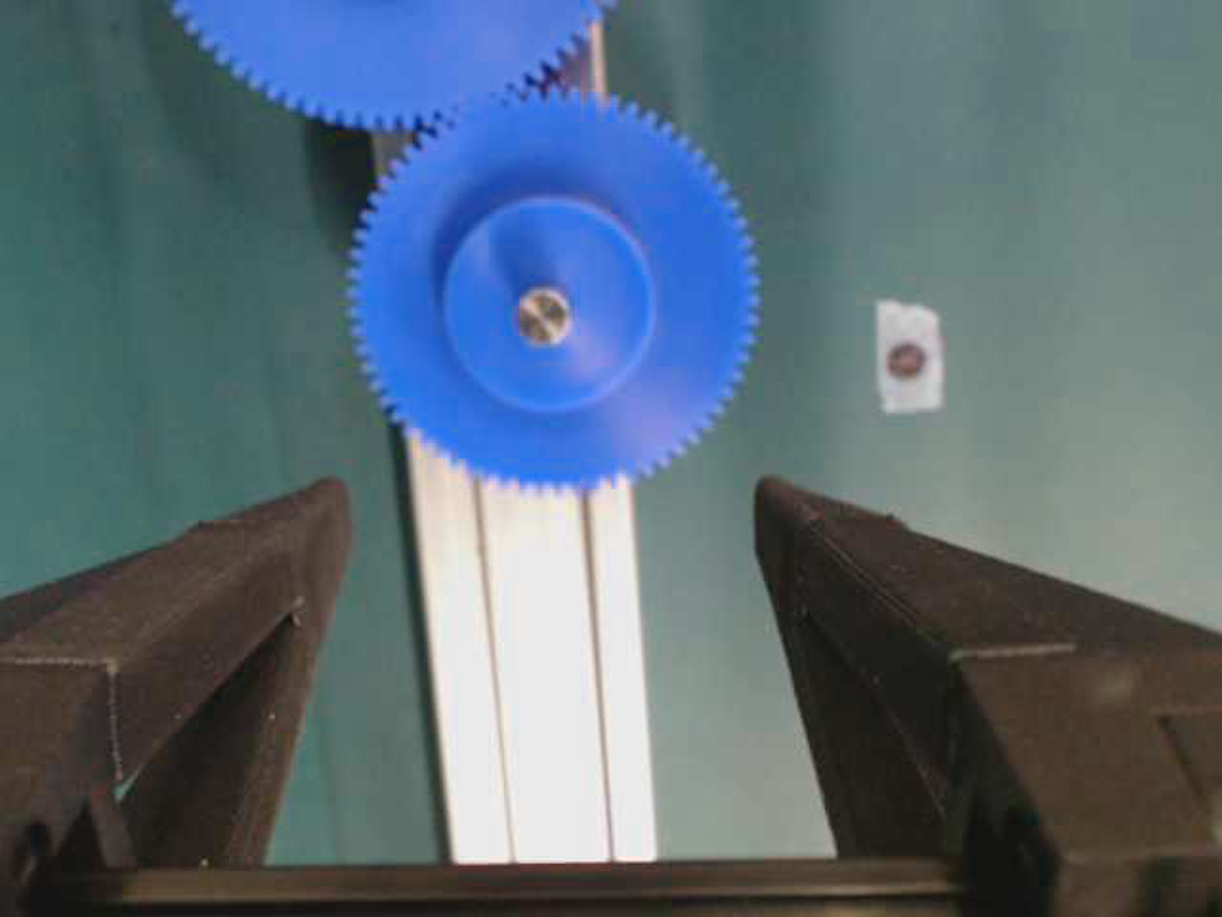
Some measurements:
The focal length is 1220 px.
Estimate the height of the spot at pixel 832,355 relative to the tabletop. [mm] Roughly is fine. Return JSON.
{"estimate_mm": 0}
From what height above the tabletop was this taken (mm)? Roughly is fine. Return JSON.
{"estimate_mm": 355}
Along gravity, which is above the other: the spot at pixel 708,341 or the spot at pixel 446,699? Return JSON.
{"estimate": "spot at pixel 708,341"}
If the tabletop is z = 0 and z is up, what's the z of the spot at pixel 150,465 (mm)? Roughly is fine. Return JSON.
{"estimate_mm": 0}
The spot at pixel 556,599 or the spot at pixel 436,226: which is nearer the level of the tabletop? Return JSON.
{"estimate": "spot at pixel 556,599"}
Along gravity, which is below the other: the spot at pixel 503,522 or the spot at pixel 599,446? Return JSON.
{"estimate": "spot at pixel 503,522"}
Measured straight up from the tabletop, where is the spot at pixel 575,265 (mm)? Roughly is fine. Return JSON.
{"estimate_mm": 65}
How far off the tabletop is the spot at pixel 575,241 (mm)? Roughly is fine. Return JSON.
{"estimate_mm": 64}
